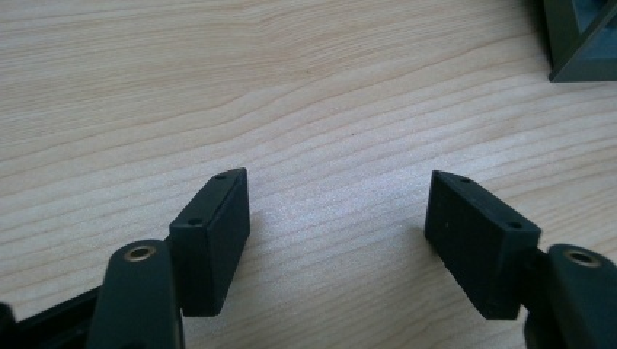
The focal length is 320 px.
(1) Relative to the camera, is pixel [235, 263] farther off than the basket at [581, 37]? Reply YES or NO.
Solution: NO.
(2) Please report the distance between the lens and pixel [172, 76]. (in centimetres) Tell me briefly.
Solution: The depth of pixel [172, 76] is 14.6 cm.
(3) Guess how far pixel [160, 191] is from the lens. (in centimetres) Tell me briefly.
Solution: The depth of pixel [160, 191] is 11.8 cm.
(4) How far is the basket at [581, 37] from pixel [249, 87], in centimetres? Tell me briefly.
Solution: The segment joining the basket at [581, 37] and pixel [249, 87] has a length of 14.3 cm.
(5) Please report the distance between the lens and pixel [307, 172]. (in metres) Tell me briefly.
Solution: The depth of pixel [307, 172] is 0.123 m.
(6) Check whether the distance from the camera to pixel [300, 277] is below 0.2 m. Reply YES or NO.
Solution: YES.
